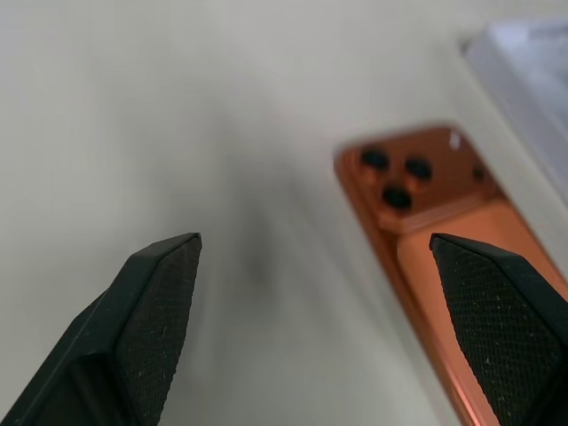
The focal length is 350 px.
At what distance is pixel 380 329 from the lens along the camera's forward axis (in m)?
0.134

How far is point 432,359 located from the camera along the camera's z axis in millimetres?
127

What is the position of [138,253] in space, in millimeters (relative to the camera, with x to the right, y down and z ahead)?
(-33, 9, 78)

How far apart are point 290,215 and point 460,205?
0.076 m

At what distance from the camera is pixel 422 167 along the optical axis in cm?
15.8

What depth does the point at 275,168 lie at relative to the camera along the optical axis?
0.153m

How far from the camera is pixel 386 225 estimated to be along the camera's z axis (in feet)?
0.463

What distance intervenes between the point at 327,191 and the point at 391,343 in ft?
0.224

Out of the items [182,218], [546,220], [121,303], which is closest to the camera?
[121,303]

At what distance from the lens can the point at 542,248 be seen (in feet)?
0.517

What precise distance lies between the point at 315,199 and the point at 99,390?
11.2 cm

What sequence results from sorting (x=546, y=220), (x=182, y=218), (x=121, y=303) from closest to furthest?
(x=121, y=303)
(x=182, y=218)
(x=546, y=220)

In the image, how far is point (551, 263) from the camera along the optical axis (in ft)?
0.508

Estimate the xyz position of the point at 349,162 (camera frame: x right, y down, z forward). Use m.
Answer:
(0.028, -0.022, 0.152)

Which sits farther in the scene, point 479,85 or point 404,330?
point 479,85

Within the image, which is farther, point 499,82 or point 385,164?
point 499,82

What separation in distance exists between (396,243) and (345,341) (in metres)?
0.043

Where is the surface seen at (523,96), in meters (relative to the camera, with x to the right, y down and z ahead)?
(0.150, -0.075, 0.218)

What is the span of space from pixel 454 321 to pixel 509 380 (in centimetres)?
2.4

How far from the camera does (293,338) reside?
0.122 meters

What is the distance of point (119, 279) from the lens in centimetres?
6.8

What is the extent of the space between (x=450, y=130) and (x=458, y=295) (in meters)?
0.114

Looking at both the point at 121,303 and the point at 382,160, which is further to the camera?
the point at 382,160
